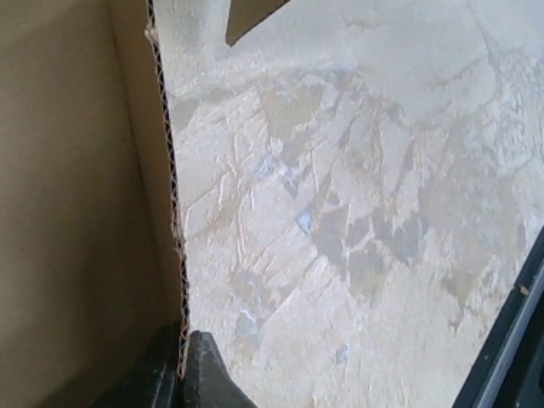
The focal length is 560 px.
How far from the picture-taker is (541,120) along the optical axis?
41.5 cm

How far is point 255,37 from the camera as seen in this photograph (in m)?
0.215

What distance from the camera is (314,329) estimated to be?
0.681 feet

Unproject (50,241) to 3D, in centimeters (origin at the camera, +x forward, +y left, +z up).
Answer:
(14.0, 5.8, -1.0)

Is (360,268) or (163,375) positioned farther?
(360,268)

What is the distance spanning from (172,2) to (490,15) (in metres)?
0.262

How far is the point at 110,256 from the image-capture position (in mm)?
152

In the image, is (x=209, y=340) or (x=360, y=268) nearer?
(x=209, y=340)

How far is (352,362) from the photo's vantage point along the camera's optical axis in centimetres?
22.0

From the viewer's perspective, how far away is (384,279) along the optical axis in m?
0.245

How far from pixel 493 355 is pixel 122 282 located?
232 mm

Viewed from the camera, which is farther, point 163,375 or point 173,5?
point 173,5

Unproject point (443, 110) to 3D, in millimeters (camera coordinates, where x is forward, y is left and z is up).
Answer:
(311, -90, 49)

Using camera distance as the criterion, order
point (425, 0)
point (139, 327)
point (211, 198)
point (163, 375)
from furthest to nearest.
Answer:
point (425, 0) → point (211, 198) → point (139, 327) → point (163, 375)

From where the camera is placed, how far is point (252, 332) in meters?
0.186

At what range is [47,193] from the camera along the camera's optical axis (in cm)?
14.2

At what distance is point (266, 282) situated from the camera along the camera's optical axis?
0.640 ft

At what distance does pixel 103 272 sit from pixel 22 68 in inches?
2.30

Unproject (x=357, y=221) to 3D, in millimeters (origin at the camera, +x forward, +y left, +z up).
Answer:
(239, -35, -8)

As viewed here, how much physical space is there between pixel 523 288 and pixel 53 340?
0.985 feet

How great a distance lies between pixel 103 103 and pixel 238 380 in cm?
9.6

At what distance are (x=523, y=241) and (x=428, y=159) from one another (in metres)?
0.110

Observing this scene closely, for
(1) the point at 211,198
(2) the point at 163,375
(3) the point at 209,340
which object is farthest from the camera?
(1) the point at 211,198
